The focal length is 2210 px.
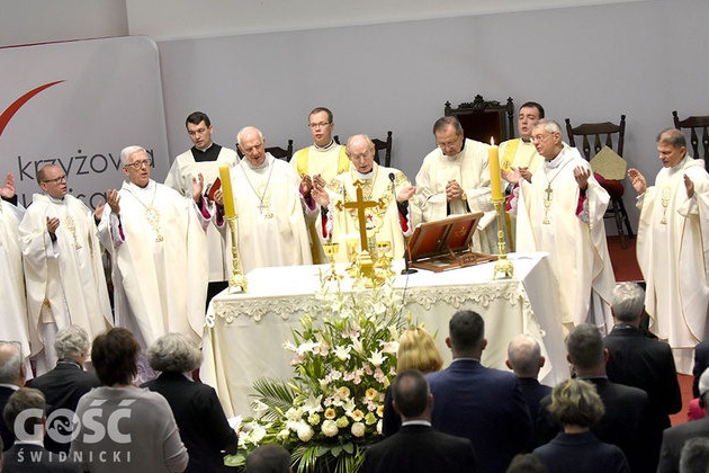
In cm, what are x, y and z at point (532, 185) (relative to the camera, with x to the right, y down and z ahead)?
(141, -40, 1749)

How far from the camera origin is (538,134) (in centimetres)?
1688

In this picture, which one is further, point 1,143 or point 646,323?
point 1,143

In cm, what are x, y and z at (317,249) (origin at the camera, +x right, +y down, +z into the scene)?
(-31, 11, 1903)

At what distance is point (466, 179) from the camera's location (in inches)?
729

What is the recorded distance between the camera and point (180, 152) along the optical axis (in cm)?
2519

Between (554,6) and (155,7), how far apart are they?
4.49 metres

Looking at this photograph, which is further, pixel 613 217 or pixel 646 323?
pixel 613 217

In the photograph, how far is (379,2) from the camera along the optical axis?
2486 centimetres

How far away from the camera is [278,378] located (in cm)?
1322

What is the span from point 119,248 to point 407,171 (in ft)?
26.0

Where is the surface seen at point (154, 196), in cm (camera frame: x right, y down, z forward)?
(-163, -33, 1805)

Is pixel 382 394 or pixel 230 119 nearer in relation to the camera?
pixel 382 394

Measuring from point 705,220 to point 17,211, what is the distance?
6.14 meters

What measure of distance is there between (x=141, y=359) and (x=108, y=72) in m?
6.86

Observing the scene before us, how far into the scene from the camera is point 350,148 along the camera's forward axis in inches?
682

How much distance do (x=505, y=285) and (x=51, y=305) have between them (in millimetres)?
6377

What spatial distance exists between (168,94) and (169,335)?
615 inches

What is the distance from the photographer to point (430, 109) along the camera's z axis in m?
24.9

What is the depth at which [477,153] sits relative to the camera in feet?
61.1

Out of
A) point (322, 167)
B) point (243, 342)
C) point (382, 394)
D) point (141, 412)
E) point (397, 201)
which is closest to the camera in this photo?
point (141, 412)

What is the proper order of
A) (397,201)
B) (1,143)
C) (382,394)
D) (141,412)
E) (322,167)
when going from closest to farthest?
(141,412) < (382,394) < (397,201) < (322,167) < (1,143)

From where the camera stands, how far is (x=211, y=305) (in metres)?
13.5
